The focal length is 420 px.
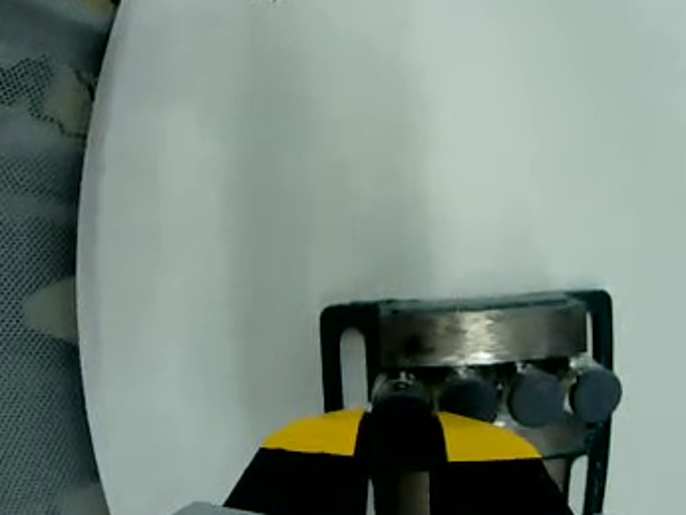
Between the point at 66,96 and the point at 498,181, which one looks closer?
the point at 498,181

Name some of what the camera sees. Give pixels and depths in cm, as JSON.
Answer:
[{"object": "vise", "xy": [350, 335], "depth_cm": 19.3}]

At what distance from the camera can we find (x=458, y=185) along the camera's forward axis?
192 millimetres

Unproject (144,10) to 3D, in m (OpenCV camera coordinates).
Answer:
(-0.143, -0.163, 0.232)

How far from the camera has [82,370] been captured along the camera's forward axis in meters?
0.22

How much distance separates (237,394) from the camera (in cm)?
20.3

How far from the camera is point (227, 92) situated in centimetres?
21.5

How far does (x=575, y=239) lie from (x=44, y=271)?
326mm

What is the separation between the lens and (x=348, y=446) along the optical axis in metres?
0.09

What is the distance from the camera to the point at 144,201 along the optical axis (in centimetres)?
21.8

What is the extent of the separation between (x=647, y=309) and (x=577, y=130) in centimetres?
10.0

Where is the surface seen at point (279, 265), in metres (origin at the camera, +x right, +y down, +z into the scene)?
(-0.031, 0.004, 0.203)

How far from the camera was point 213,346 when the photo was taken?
20.6cm

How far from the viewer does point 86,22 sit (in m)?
0.23

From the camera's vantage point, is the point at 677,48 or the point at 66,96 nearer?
the point at 677,48

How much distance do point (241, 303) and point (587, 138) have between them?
19.4 cm

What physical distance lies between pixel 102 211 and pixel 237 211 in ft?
0.30

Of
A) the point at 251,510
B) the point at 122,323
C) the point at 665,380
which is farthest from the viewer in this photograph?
the point at 122,323
